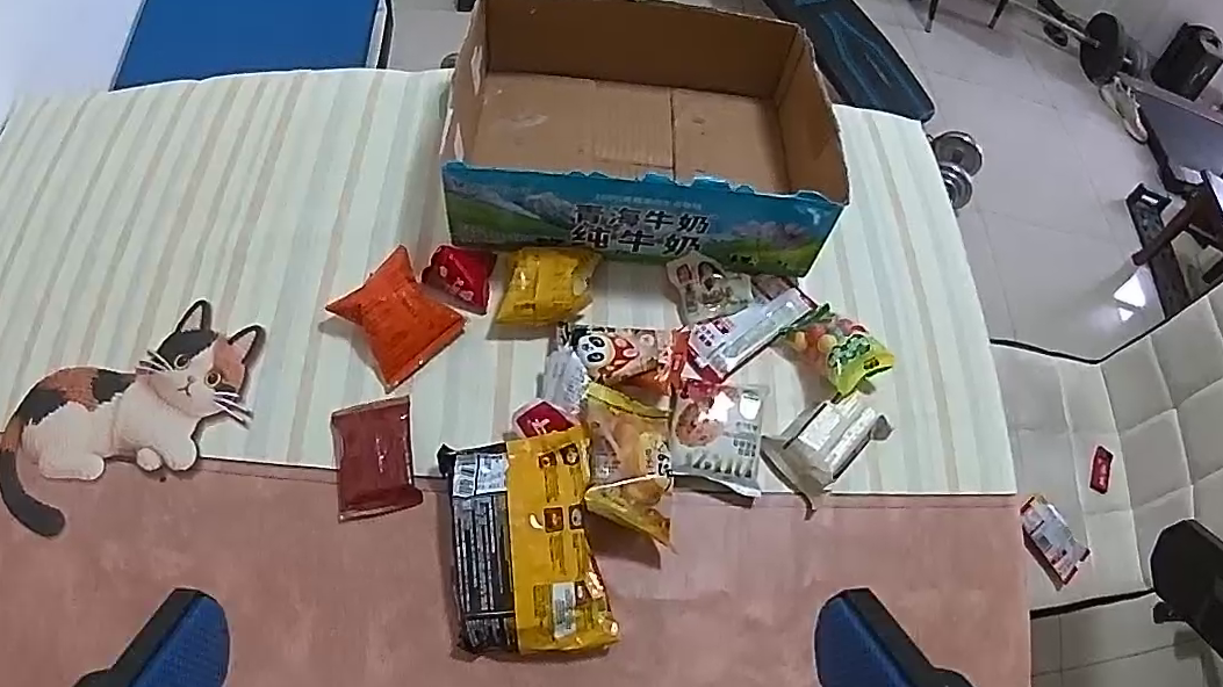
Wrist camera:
Tap the panda packet near x=616, y=352 on its side nearest the white wrapped pack. Does it scoot right or left as the camera sees it?
left

When the printed cat is spotted before the small red packet near x=461, y=273 during a straight side-to-side glance across the photo, toward which side, left or right, is the glance moving?
right

Would nudging the printed cat leftward in the camera's view give it more room from the small red packet near x=461, y=273?
yes

If the image were flipped top to bottom before planning, on which side, left or right, would the white wrapped pack appear?
right

